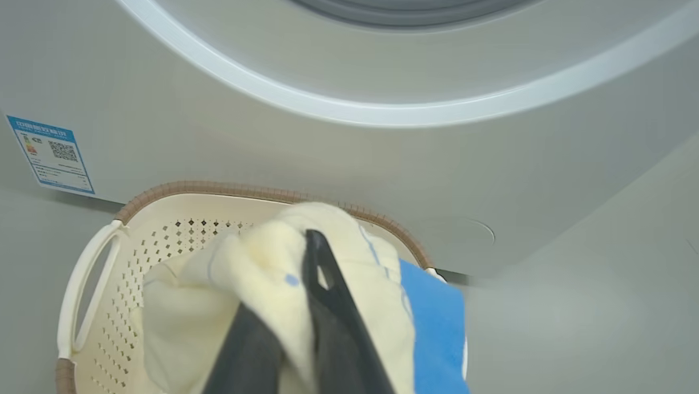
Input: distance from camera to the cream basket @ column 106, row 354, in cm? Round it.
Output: 31 centimetres.
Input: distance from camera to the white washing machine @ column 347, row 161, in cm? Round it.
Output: 37 centimetres.
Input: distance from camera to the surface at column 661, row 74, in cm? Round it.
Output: 29 centimetres.
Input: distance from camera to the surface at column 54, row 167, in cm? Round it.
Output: 39 centimetres.
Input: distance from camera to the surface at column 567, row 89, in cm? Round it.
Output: 31 centimetres.
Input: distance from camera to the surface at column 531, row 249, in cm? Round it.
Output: 49 centimetres.
